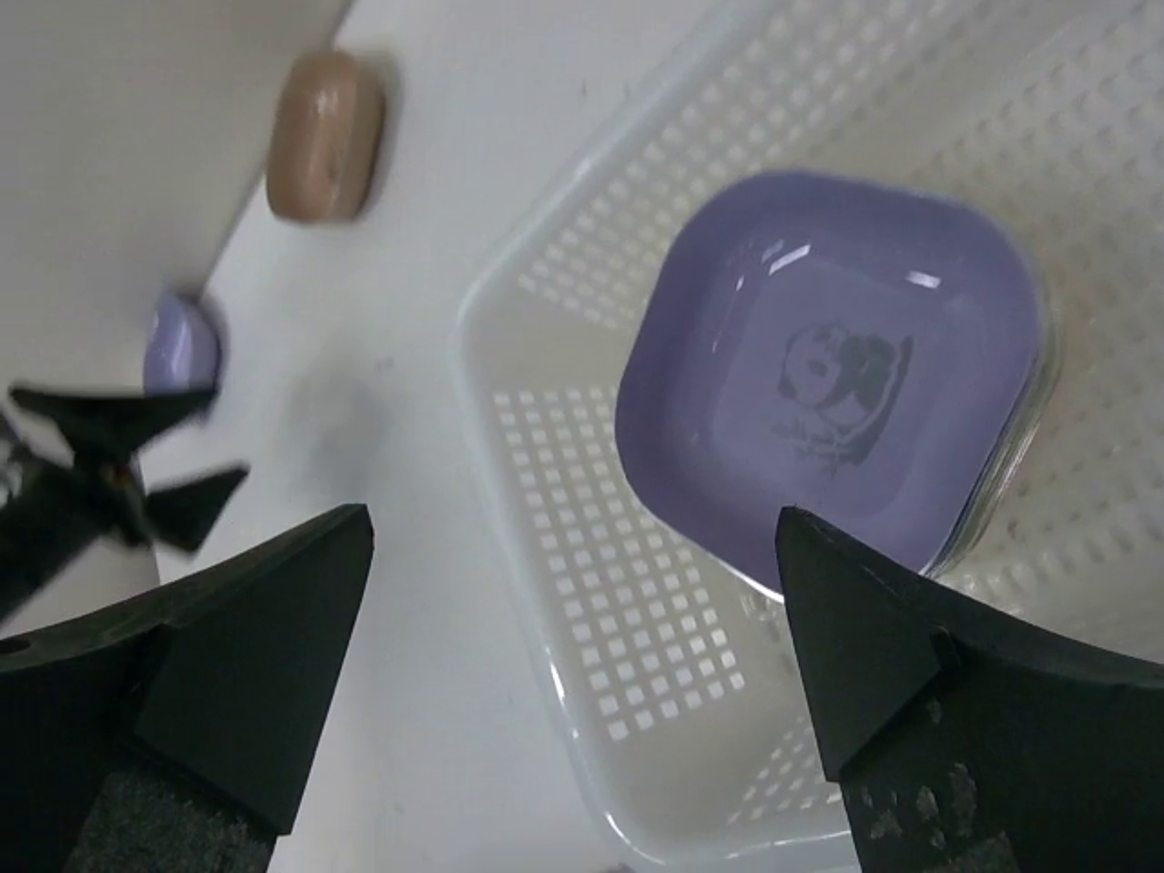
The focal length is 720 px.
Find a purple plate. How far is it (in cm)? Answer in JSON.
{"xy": [833, 355], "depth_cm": 27.8}
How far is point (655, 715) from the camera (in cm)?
29.3
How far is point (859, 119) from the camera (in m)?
0.286
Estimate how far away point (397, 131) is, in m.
0.563
